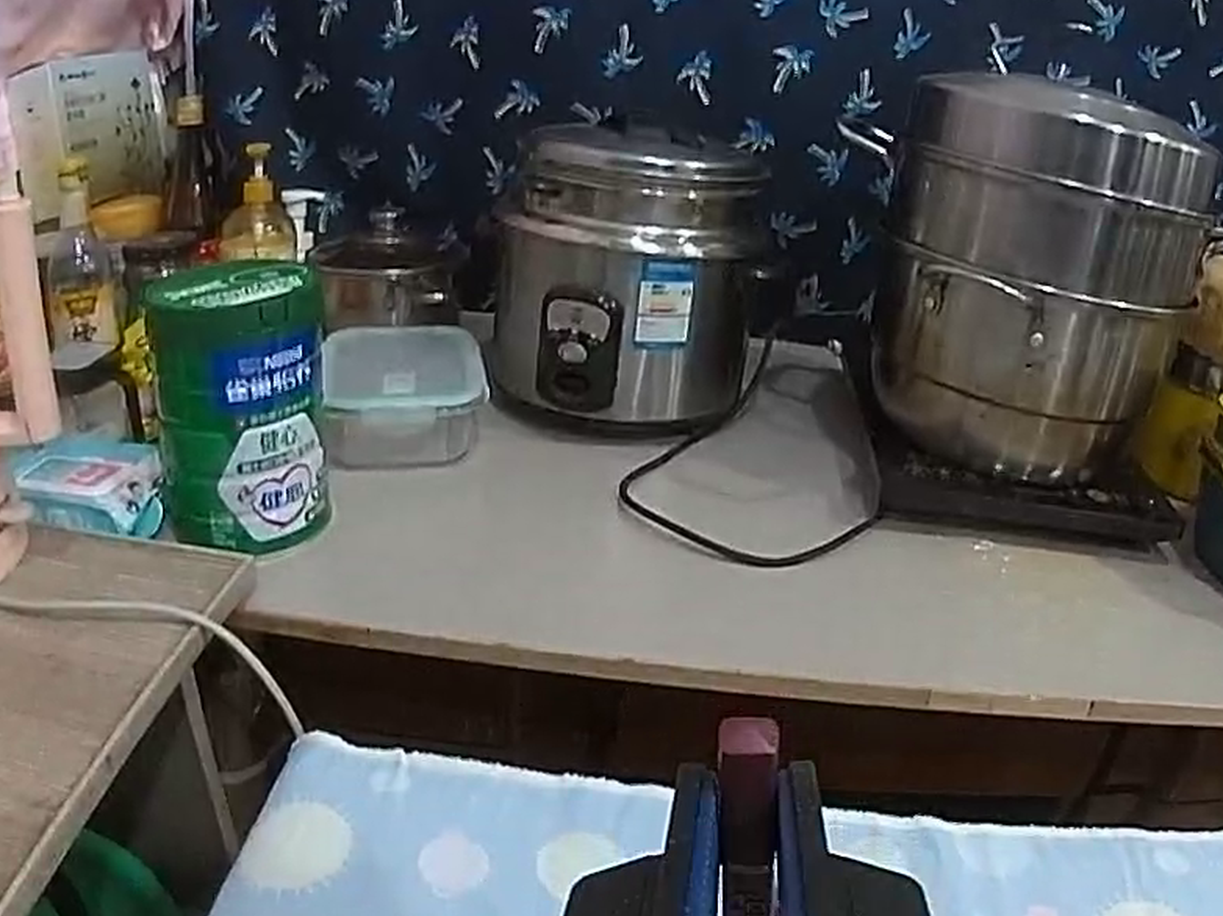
Prompt: Assuming identical actual sizes, which would cover more pixels: the dark red chopstick at [748, 902] or the rice cooker at [627, 300]? Return JSON.
Response: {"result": "the dark red chopstick"}

Prompt: Judging sizes from this photo as if everything were the same distance away, would you overestimate or underestimate the size of the rice cooker at [627, 300] relative to the dark red chopstick at [748, 902]? Return JSON.
Response: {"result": "underestimate"}

